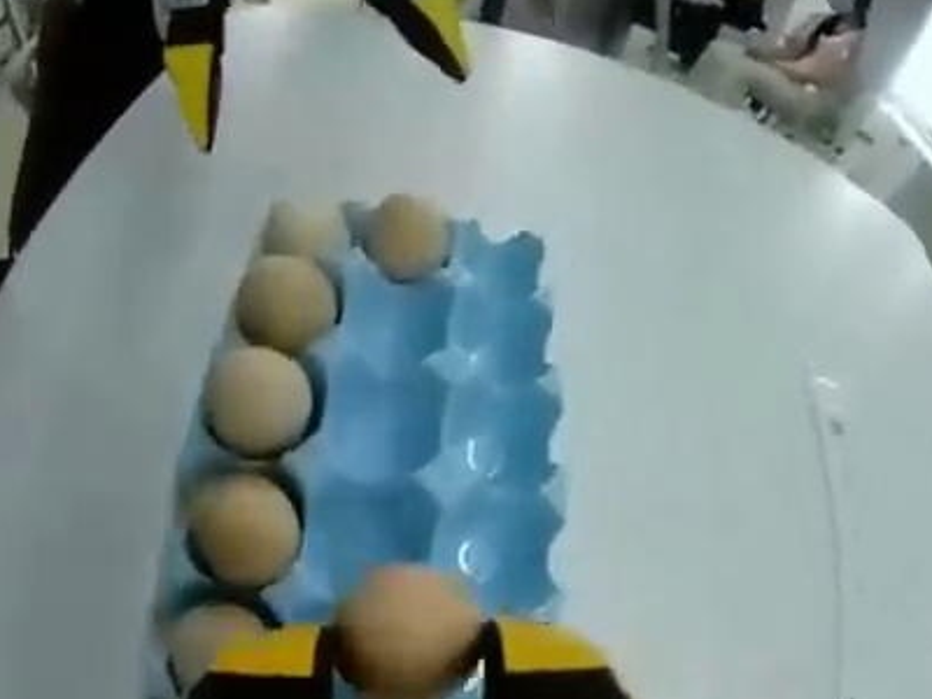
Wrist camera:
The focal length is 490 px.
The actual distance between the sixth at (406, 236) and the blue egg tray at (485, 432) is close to 9.7 cm.
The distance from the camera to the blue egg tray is 20.3 cm.
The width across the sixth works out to 4.1 cm.
